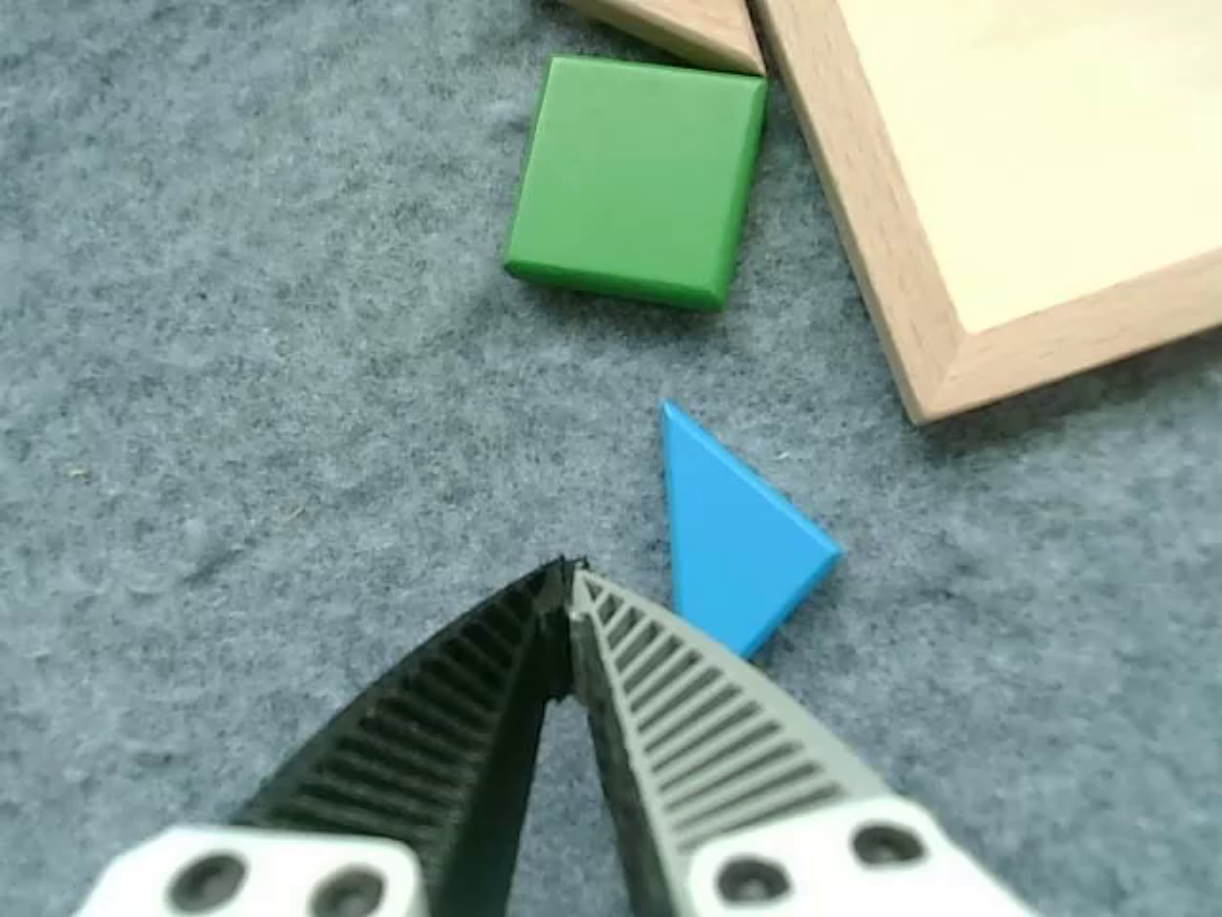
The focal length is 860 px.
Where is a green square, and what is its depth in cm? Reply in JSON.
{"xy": [642, 148], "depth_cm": 13.3}
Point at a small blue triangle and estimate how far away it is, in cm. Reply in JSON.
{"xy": [749, 554], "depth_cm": 12.5}
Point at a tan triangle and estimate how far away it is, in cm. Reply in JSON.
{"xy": [711, 33], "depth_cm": 13.2}
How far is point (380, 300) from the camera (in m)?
0.148
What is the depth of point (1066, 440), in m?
0.128
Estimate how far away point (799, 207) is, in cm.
13.8
